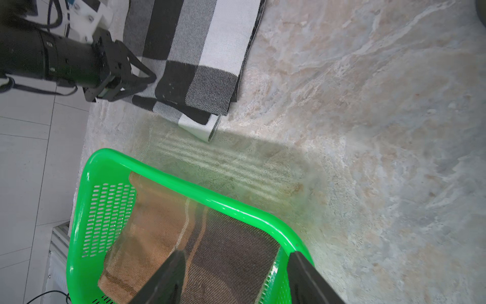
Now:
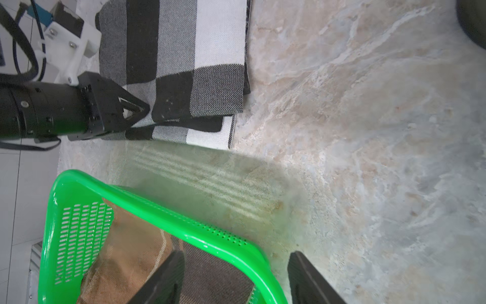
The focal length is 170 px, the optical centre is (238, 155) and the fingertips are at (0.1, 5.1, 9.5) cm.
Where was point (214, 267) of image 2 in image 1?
[235, 243]
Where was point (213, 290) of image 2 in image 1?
[234, 265]
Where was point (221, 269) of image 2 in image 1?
[242, 245]
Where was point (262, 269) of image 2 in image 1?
[289, 232]
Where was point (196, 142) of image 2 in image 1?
[218, 129]
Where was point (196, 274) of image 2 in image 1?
[217, 250]
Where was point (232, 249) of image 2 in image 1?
[261, 215]
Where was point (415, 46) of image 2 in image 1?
[436, 38]
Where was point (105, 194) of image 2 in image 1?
[137, 168]
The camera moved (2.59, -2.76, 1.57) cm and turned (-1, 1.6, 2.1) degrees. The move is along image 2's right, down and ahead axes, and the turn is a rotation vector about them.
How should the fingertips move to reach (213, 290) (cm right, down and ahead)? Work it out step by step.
Same point in image 1: (234, 265)
Lens distortion: small
With the camera's turn undone = (234, 265) rotated by (1, -1.6, -2.1) degrees = (233, 261)
Parallax in y = 261 − 290 = -29 px
Pixels from centre = 261 − 155 = 106 px
Depth = (focal length × move down − pixels from centre × move ahead) ÷ parallax = (170 × (-2.76) − 106 × 1.57) ÷ (-29) = (-469.2 − 166.42) ÷ (-29) = -635.62 ÷ (-29) = 21.9 cm
Right of the camera ≈ -3.1 cm
Down from the camera ≈ 16.2 cm
From the fingertips = (right, down, depth) − fingertips = (-3.1, 16.2, 21.9) − (0.1, 5.1, 9.5) = (-3.2, 11.1, 12.4) cm
Between the fingers? no
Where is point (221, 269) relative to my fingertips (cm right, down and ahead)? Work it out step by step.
Same point in image 1: (242, 245)
Lens distortion: small
With the camera's turn undone = (242, 245) rotated by (1, -1.6, -2.1) degrees = (240, 241)
Parallax in y = 241 − 269 = -28 px
Pixels from centre = 241 − 155 = 86 px
Depth = (focal length × move down − pixels from centre × move ahead) ÷ parallax = (170 × (-2.76) − 86 × 1.57) ÷ (-28) = (-469.2 − 135.02) ÷ (-28) = -604.22 ÷ (-28) = 21.6 cm
Right of the camera ≈ -2.1 cm
Down from the camera ≈ 13.5 cm
From the fingertips = (right, down, depth) − fingertips = (-2.1, 13.5, 21.6) − (0.1, 5.1, 9.5) = (-2.2, 8.4, 12.1) cm
Between the fingers? no
